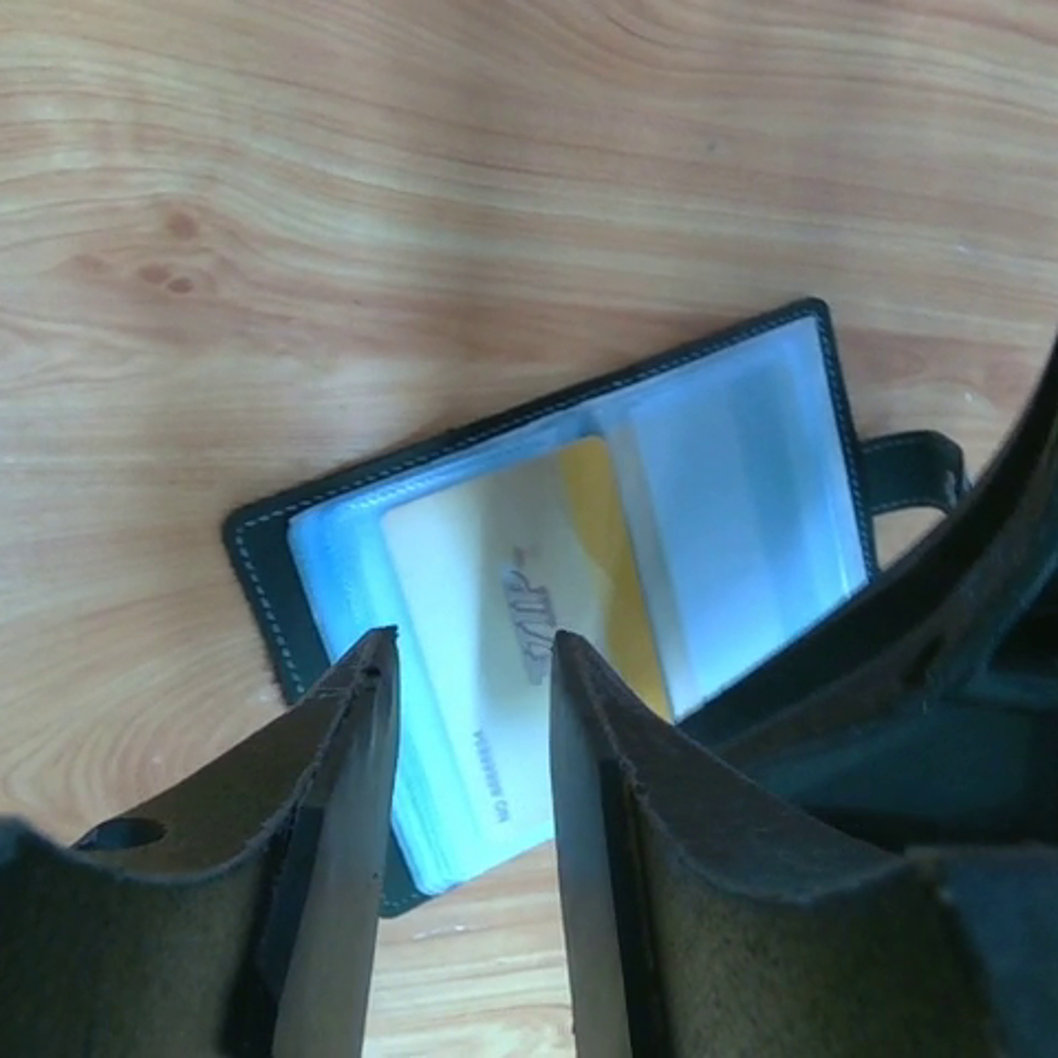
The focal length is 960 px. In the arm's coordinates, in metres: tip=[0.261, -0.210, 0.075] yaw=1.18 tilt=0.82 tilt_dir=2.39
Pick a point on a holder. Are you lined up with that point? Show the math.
Holder: at (752, 488)
Where the gripper would land, going straight down: (374, 584)
Offset right in the image ~ 0.096 m
Offset up in the image ~ 0.020 m
Image right, in the arm's axes = (cos(yaw), sin(yaw)) = (cos(1.18), sin(1.18)) = (0.381, 0.925)
Image up, in the arm's axes = (-sin(yaw), cos(yaw)) = (-0.925, 0.381)
Move = offset right * image right + offset up * image up = 0.096 * (0.381, 0.925) + 0.020 * (-0.925, 0.381) = (0.018, 0.096) m
Goal = tip + move = (0.261, -0.210) + (0.018, 0.096) = (0.279, -0.114) m
Length of the move = sqrt(0.018**2 + 0.096**2) = 0.098 m
Lined up (within 0.02 m)? 0.098 >= 0.02, so no
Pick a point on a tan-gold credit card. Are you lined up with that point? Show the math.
Tan-gold credit card: at (523, 620)
Where the gripper would land, going straight down: (374, 584)
Offset right in the image ~ 0.034 m
Offset up in the image ~ -0.010 m
Image right, in the arm's axes = (cos(yaw), sin(yaw)) = (cos(1.18), sin(1.18)) = (0.381, 0.925)
Image up, in the arm's axes = (-sin(yaw), cos(yaw)) = (-0.925, 0.381)
Move = offset right * image right + offset up * image up = 0.034 * (0.381, 0.925) + (-0.010) * (-0.925, 0.381) = (0.022, 0.028) m
Goal = tip + move = (0.261, -0.210) + (0.022, 0.028) = (0.283, -0.182) m
Length of the move = sqrt(0.022**2 + 0.028**2) = 0.036 m
Lined up (within 0.02 m)? 0.036 >= 0.02, so no
